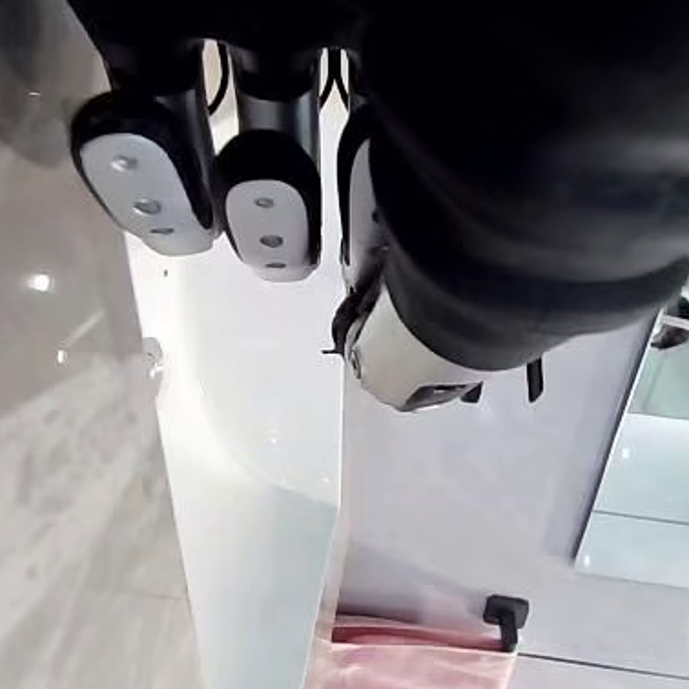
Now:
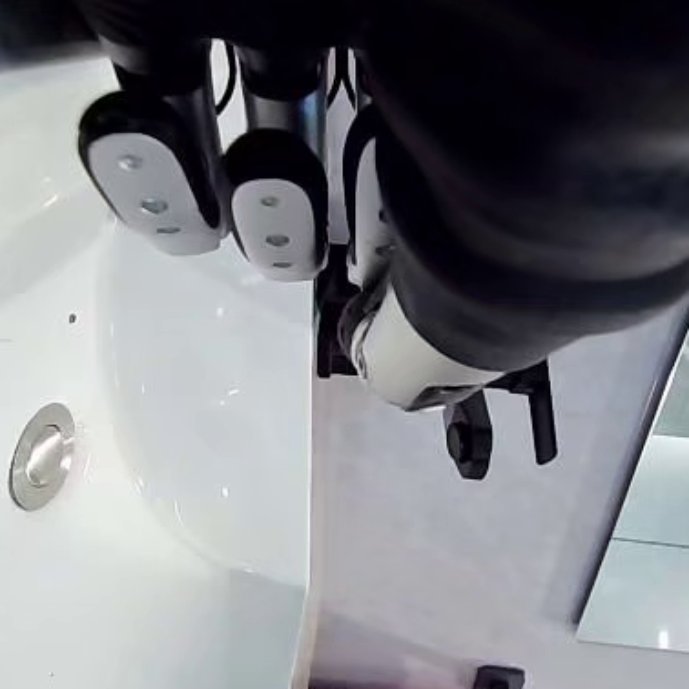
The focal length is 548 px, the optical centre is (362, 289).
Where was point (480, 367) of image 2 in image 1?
on the gripper
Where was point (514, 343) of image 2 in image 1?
on the gripper
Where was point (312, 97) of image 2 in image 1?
on the gripper
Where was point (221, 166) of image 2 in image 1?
on the gripper
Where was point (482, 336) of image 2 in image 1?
on the gripper
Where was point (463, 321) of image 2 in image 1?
on the gripper
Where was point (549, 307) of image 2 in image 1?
on the gripper
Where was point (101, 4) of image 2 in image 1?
on the gripper
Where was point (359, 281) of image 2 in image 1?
on the gripper
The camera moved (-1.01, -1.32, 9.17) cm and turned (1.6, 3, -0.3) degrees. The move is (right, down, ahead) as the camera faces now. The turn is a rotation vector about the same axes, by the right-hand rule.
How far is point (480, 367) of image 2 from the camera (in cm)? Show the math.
In image 1: it moves with the camera, so can't triangulate
Depth by eye: about 8.9 cm
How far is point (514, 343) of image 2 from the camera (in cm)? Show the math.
In image 1: it moves with the camera, so can't triangulate
Depth by eye: about 7.7 cm
